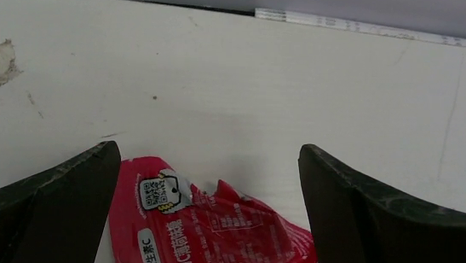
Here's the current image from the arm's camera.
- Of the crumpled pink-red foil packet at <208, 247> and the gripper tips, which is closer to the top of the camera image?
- The gripper tips.
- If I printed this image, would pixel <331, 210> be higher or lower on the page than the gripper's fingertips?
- Lower.
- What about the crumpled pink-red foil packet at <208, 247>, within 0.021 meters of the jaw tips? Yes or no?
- No.
